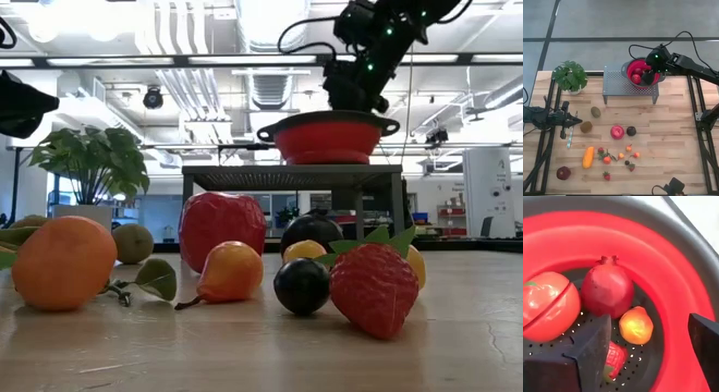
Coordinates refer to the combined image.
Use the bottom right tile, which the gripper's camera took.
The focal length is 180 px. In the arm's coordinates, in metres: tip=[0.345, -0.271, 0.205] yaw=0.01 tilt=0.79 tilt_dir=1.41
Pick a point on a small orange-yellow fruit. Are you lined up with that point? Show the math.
Small orange-yellow fruit: at (636, 325)
Going straight down, the gripper lands at: (640, 336)
Offset right in the image ≈ -0.004 m
Offset up in the image ≈ 0.007 m
Image right, in the arm's axes = (cos(yaw), sin(yaw)) = (cos(0.01), sin(0.01)) = (1.000, 0.010)
Image up, in the arm's axes = (-sin(yaw), cos(yaw)) = (-0.010, 1.000)
Move = offset right × image right + offset up × image up = -0.004 × (1.000, 0.010) + 0.007 × (-0.010, 1.000) = (-0.004, 0.007) m
New position = tip + move = (0.345, -0.271) + (-0.004, 0.007) = (0.341, -0.264) m
Distance to move = √((-0.004)² + 0.007²) = 0.008 m
Lined up (within 0.02 m)? 0.008 < 0.02, so yes
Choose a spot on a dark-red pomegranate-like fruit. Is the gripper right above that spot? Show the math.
Dark-red pomegranate-like fruit: at (606, 289)
Going straight down, the gripper lands at: (640, 336)
Offset right in the image ≈ -0.031 m
Offset up in the image ≈ 0.031 m
Image right, in the arm's axes = (cos(yaw), sin(yaw)) = (cos(0.01), sin(0.01)) = (1.000, 0.010)
Image up, in the arm's axes = (-sin(yaw), cos(yaw)) = (-0.010, 1.000)
Move = offset right × image right + offset up × image up = -0.031 × (1.000, 0.010) + 0.031 × (-0.010, 1.000) = (-0.031, 0.031) m
New position = tip + move = (0.345, -0.271) + (-0.031, 0.031) = (0.314, -0.240) m
Distance to move = √((-0.031)² + 0.031²) = 0.044 m
Lined up (within 0.02 m)? 0.044 ≥ 0.02, so no
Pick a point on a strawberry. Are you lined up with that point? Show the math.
Strawberry: at (613, 358)
Going straight down, the gripper lands at: (640, 336)
Offset right in the image ≈ -0.021 m
Offset up in the image ≈ -0.019 m
Image right, in the arm's axes = (cos(yaw), sin(yaw)) = (cos(0.01), sin(0.01)) = (1.000, 0.010)
Image up, in the arm's axes = (-sin(yaw), cos(yaw)) = (-0.010, 1.000)
Move = offset right × image right + offset up × image up = -0.021 × (1.000, 0.010) + (-0.019) × (-0.010, 1.000) = (-0.021, -0.019) m
New position = tip + move = (0.345, -0.271) + (-0.021, -0.019) = (0.324, -0.290) m
Distance to move = √((-0.021)² + (-0.019)²) = 0.028 m
Lined up (within 0.02 m)? 0.028 ≥ 0.02, so no
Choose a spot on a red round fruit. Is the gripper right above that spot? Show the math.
Red round fruit: at (540, 307)
Going straight down, the gripper lands at: (640, 336)
Offset right in the image ≈ -0.075 m
Offset up in the image ≈ 0.013 m
Image right, in the arm's axes = (cos(yaw), sin(yaw)) = (cos(0.01), sin(0.01)) = (1.000, 0.010)
Image up, in the arm's axes = (-sin(yaw), cos(yaw)) = (-0.010, 1.000)
Move = offset right × image right + offset up × image up = -0.075 × (1.000, 0.010) + 0.013 × (-0.010, 1.000) = (-0.075, 0.012) m
New position = tip + move = (0.345, -0.271) + (-0.075, 0.012) = (0.270, -0.259) m
Distance to move = √((-0.075)² + 0.012²) = 0.076 m
Lined up (within 0.02 m)? 0.076 ≥ 0.02, so no
